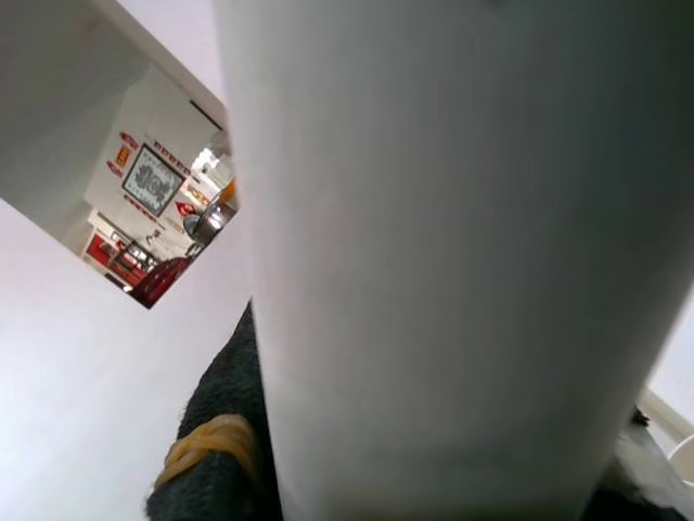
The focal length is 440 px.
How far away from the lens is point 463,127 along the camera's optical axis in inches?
1.75

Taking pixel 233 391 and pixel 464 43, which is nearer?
pixel 464 43

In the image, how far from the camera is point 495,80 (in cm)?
4.3

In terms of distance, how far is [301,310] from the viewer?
2.12 inches

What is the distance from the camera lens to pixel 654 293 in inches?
2.04

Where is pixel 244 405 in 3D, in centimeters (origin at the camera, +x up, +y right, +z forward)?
(-2.1, -1.5, 6.2)

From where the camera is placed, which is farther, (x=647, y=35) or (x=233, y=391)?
(x=233, y=391)

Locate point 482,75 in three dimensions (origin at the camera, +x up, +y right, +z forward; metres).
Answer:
(0.018, 0.013, 0.043)

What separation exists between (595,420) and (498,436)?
0.52 inches

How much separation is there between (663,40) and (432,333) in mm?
37

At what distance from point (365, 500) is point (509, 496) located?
0.063ft

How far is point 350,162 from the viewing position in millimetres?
47

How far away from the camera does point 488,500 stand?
6.1 centimetres

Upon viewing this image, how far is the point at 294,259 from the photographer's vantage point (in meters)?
0.052

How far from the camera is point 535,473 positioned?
5.8 cm

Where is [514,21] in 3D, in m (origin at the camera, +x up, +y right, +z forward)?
(0.022, 0.015, 0.041)

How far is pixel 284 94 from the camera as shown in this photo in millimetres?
48

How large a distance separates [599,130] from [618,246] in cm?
1.3

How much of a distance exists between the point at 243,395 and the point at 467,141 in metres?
0.045

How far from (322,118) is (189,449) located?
0.044m
